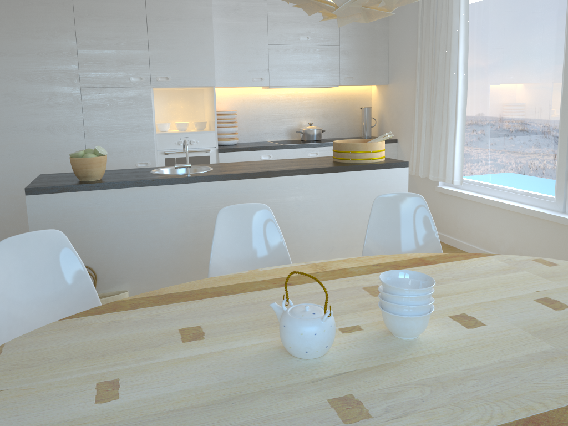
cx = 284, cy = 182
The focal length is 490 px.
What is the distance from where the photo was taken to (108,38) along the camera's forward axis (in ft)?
14.2

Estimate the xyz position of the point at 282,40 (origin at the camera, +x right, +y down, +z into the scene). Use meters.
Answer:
(-0.01, -1.46, 5.05)

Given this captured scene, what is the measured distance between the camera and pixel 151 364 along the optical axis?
1237mm

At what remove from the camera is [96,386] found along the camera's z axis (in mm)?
1145

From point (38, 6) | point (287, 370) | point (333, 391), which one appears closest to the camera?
point (333, 391)

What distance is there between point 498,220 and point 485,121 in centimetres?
86

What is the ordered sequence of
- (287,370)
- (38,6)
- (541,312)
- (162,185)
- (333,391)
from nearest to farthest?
(333,391) < (287,370) < (541,312) < (162,185) < (38,6)

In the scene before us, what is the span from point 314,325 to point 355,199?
216 centimetres

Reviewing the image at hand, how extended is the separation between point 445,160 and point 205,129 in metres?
2.41

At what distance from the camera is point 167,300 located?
165 centimetres

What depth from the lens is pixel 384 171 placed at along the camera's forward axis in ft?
11.0

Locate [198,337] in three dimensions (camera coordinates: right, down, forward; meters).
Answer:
(-0.24, 0.44, 1.38)

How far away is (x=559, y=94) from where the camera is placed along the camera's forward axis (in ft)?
11.5

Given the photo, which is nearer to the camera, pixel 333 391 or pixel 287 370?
pixel 333 391

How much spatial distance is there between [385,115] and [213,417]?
16.3 ft

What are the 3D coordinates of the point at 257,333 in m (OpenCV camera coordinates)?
(-0.07, 0.43, 1.39)

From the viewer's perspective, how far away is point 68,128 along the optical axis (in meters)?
4.33

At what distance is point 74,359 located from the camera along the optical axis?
1.27 metres

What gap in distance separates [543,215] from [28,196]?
339 cm

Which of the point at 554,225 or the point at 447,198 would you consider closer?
the point at 554,225

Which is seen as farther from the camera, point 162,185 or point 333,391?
point 162,185

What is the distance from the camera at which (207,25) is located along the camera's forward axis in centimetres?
459

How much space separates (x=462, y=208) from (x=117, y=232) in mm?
3061
